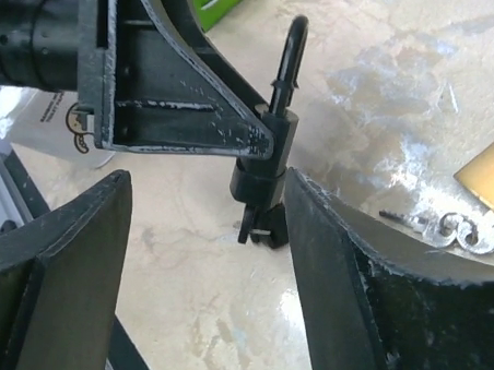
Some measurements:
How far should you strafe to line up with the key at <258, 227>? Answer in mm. Roughly 29 millimetres right for the key at <258, 227>.
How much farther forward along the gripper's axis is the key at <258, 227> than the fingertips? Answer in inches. 1.3 inches.
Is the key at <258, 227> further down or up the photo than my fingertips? In the photo, the key at <258, 227> appears further down.
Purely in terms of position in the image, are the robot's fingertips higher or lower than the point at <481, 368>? In the image, the robot's fingertips appear higher than the point at <481, 368>.
